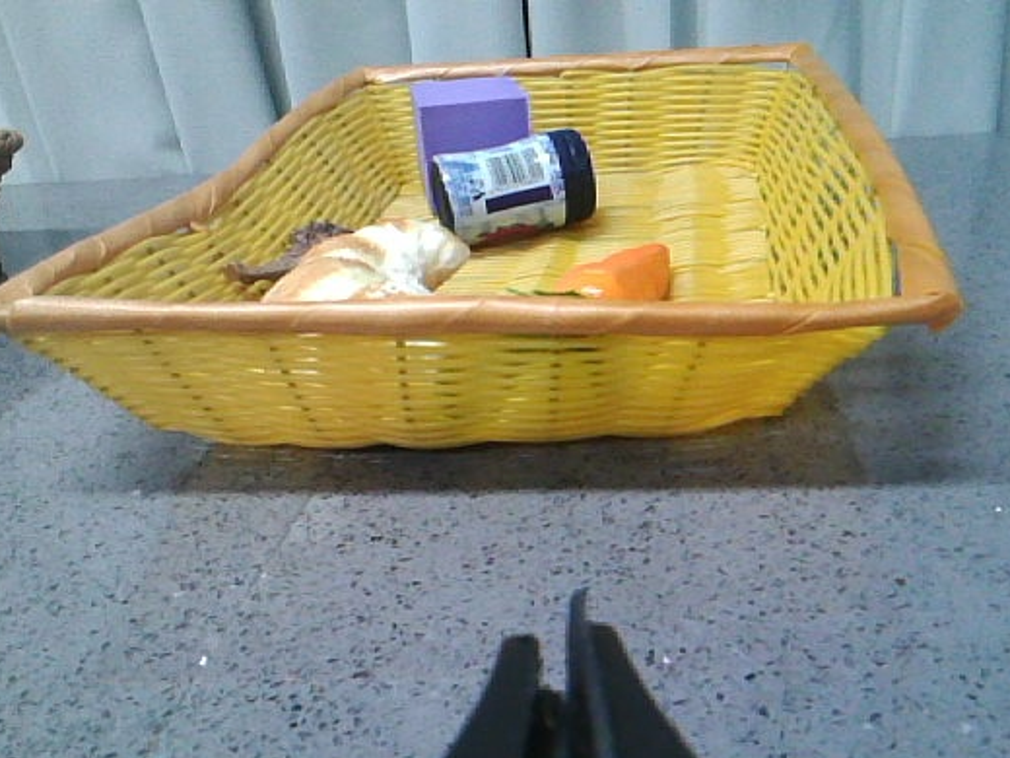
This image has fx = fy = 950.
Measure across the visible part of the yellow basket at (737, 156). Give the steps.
Real span ≈ 29.4 cm
Edges: (12, 279), (932, 228)
Span in the image = sqrt((932 - 12)^2 + (279 - 228)^2) = 921 px
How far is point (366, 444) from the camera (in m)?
0.325
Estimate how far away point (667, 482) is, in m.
0.303
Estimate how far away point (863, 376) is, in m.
0.361
